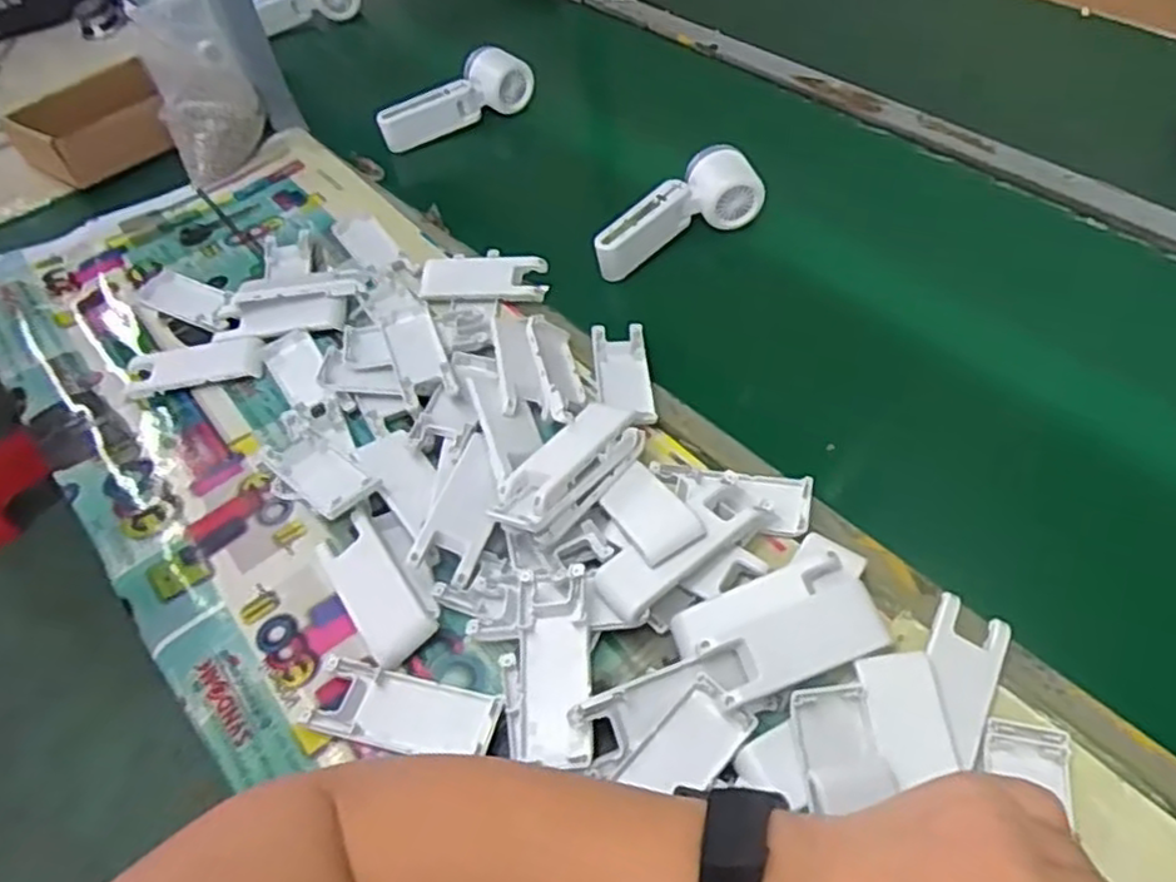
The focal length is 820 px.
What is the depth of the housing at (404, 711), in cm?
45.1
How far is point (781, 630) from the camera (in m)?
0.442
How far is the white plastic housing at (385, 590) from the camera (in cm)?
49.5
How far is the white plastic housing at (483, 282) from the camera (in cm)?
68.5
